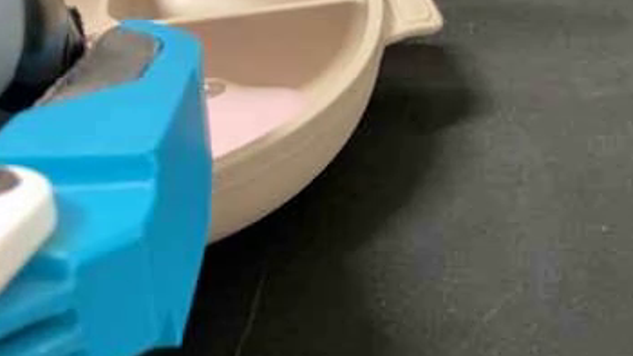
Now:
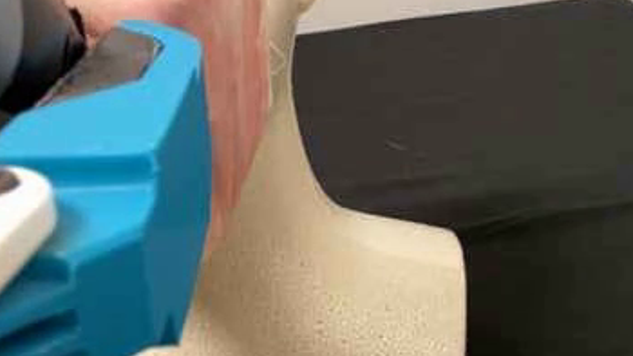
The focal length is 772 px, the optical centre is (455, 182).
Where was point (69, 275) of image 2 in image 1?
on the gripper
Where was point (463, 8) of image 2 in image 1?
out of view
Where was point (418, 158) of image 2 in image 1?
out of view
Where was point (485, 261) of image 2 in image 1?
out of view
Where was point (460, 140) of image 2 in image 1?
out of view
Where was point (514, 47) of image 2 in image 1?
out of view
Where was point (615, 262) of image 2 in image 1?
out of view
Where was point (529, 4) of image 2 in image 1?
out of view
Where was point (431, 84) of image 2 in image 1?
out of view
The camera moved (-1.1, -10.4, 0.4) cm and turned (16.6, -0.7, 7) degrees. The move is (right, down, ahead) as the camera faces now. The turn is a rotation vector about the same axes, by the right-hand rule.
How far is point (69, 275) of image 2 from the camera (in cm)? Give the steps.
Same point in image 1: it moves with the camera, so can't triangulate
Estimated depth ~ 6.2 cm
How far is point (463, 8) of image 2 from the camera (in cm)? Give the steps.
Same point in image 1: out of view, so can't triangulate
Estimated depth ~ 91.3 cm
